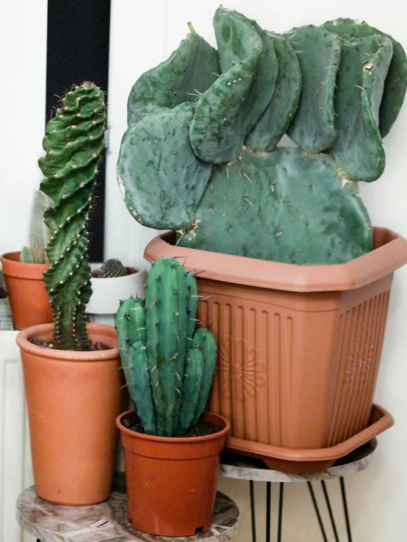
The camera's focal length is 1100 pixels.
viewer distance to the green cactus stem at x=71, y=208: 1.15 meters
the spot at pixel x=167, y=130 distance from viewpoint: 1.13 meters
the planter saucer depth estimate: 1.12 meters
